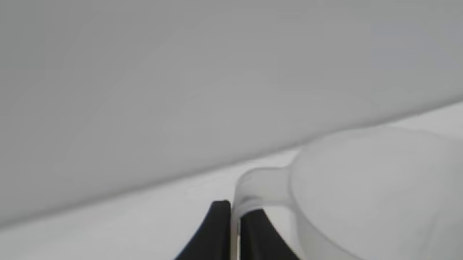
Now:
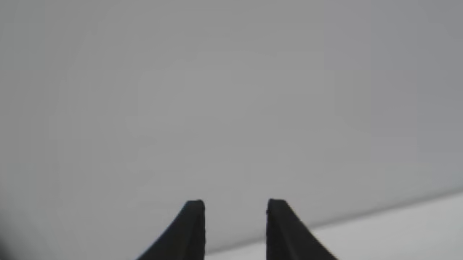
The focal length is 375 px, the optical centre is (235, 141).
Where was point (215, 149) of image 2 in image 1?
[49, 53]
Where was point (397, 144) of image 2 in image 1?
[350, 42]
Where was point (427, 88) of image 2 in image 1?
out of view
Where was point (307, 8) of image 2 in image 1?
out of view
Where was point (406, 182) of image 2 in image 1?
[367, 105]
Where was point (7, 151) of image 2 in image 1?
out of view
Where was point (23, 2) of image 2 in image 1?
out of view
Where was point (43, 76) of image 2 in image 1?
out of view
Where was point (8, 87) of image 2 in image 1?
out of view
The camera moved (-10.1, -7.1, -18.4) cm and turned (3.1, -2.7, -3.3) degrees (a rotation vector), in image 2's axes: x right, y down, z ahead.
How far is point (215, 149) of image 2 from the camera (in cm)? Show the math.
Same point in image 1: (49, 53)
Lens distortion: small
Without the rotation = (49, 53) rotated by (-3.1, 2.7, 3.3) degrees = (77, 66)
Disparity in x = 77 - 215 = -138 px
Pixels from centre = 77 - 235 = -158 px
Depth = (focal length * move right - pixels from centre * move ahead) / disparity = (375 * (-10.1) - (-158) * (-18.4)) / (-138) = (-3787.5 - 2907.2) / (-138) = -6694.7 / (-138) = 48.5 cm
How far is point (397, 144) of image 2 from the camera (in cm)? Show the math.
Same point in image 1: (350, 42)
Lens distortion: small
Without the rotation = (350, 42) rotated by (-3.1, 2.7, 3.3) degrees = (373, 69)
Disparity in y = 69 - 144 = -75 px
Pixels from centre = 69 - 141 = -72 px
Depth = (focal length * move down - pixels from centre * move ahead) / disparity = (375 * (-7.1) - (-72) * (-18.4)) / (-75) = (-2662.5 - 1324.8) / (-75) = -3987.3 / (-75) = 53.2 cm
